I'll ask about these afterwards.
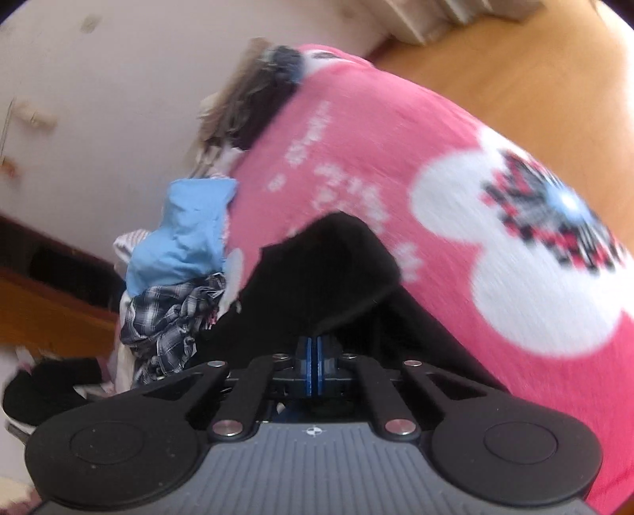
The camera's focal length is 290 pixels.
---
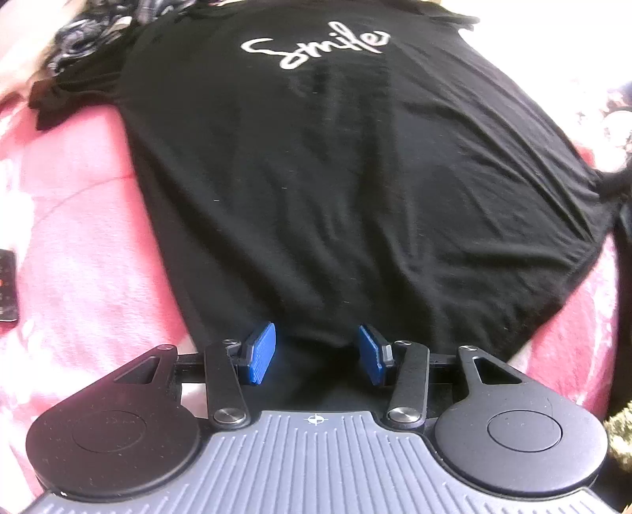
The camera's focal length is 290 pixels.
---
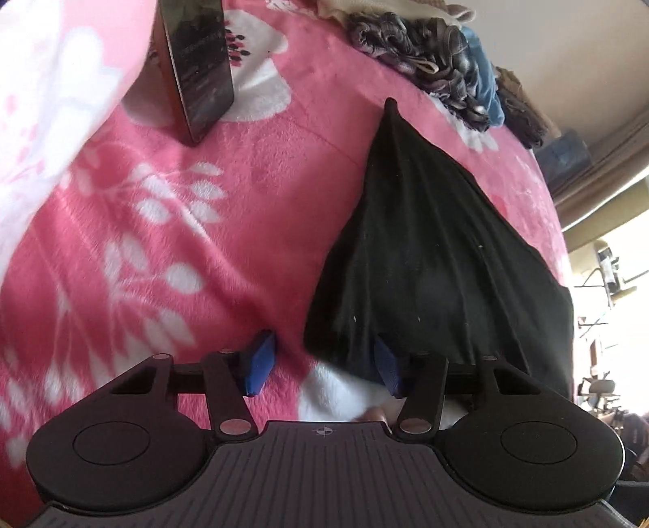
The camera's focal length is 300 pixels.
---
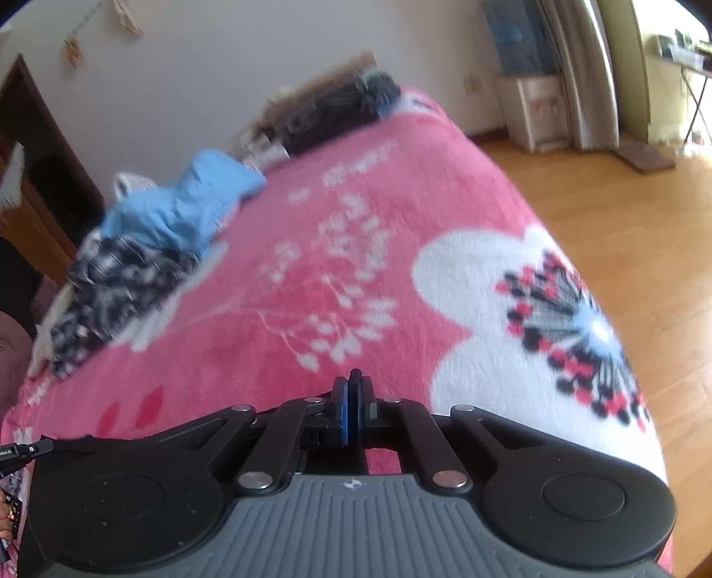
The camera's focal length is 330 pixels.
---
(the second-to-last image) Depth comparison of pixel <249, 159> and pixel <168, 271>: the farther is pixel <249, 159>.
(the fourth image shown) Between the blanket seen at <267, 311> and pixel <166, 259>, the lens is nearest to the blanket seen at <267, 311>.
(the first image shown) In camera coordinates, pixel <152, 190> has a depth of 151 cm.
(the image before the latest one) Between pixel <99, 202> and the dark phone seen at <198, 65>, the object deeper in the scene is the dark phone seen at <198, 65>.
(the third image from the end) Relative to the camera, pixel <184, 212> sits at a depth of 17 cm.
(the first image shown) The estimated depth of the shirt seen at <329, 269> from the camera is 29 cm.
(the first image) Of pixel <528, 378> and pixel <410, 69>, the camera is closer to pixel <528, 378>.
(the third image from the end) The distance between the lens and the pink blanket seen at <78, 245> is 15 cm.
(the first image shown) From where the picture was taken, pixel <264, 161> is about 51 cm away.
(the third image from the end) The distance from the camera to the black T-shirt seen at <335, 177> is 19 cm.
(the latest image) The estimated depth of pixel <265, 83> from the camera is 123 cm.
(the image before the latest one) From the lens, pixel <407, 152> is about 26 cm away.
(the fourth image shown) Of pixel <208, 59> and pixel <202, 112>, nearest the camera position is pixel <208, 59>.
